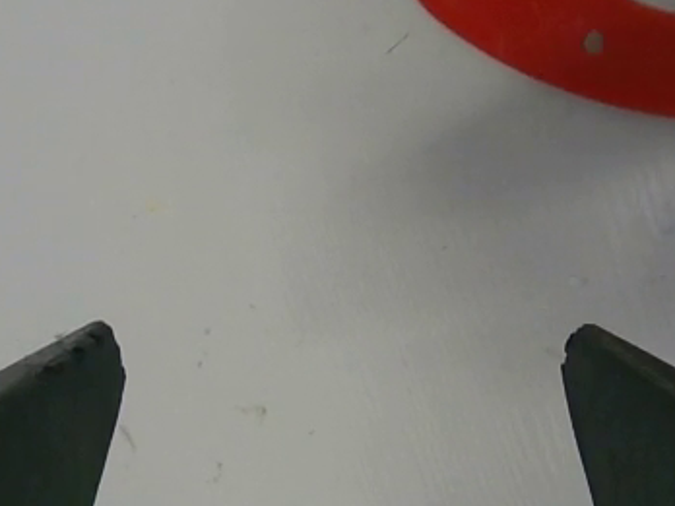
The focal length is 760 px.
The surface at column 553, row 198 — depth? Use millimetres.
Roughly 217 mm.
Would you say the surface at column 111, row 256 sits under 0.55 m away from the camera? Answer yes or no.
yes
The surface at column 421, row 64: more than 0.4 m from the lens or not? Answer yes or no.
no
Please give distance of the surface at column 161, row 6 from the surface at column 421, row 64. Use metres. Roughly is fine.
Roughly 0.11 m.
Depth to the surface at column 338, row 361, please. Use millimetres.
Depth: 275 mm.
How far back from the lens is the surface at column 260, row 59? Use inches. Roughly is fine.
Roughly 10 in from the viewpoint.
